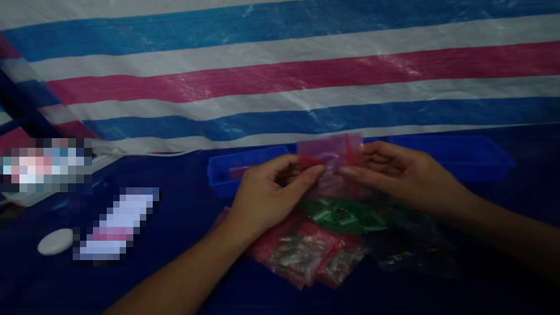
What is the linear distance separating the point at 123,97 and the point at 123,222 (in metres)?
0.334

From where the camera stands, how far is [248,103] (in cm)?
53.6

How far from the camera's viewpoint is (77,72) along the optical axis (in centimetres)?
45.6

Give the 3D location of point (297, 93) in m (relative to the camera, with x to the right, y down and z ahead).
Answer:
(0.035, -0.175, 0.539)

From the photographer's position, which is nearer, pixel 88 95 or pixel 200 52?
pixel 200 52

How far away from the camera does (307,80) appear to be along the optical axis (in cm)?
52.0

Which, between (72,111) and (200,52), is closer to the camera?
(200,52)

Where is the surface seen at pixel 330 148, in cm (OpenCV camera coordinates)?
(6.1, -1.5, 33.4)

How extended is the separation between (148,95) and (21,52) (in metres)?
0.242

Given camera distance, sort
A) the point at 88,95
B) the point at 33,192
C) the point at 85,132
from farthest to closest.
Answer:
1. the point at 85,132
2. the point at 88,95
3. the point at 33,192

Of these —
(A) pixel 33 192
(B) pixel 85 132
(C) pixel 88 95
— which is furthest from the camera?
(B) pixel 85 132

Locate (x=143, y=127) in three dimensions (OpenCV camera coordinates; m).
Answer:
(-0.328, -0.096, 0.595)

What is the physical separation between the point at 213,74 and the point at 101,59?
209 millimetres

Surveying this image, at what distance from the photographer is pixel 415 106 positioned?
0.592 metres

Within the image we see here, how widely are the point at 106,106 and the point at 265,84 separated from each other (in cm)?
37.0

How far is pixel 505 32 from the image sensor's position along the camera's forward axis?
1.544 feet

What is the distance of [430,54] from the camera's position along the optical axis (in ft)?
1.670

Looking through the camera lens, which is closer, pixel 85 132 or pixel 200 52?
pixel 200 52

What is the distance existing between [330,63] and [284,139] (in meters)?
0.226

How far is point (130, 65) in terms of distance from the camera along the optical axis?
45.4 centimetres

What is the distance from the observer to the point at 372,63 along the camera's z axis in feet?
1.681

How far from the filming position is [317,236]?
0.333 metres

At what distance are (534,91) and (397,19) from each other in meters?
0.335
